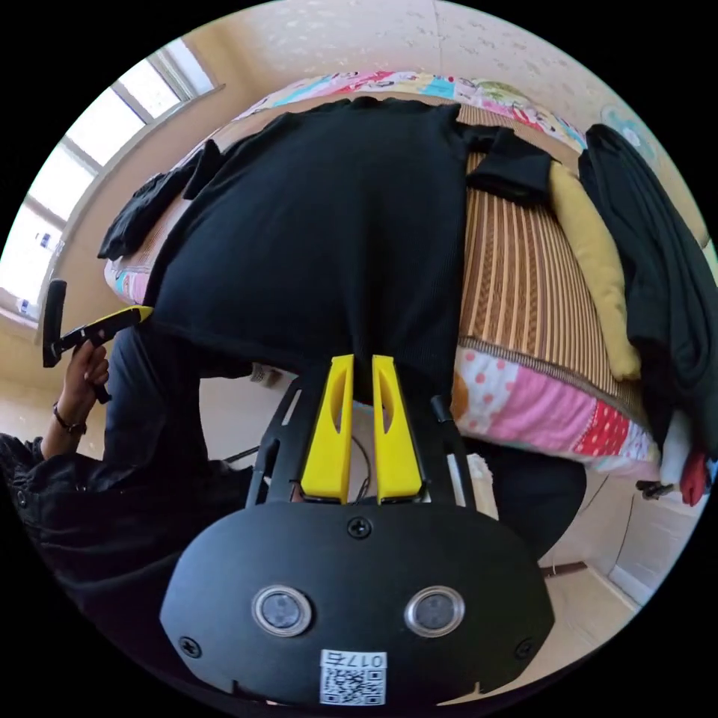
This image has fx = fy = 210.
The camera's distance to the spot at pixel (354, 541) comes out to 1.6 inches.
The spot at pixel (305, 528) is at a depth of 1.7 inches.
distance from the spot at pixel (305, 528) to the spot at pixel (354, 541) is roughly 0.5 inches
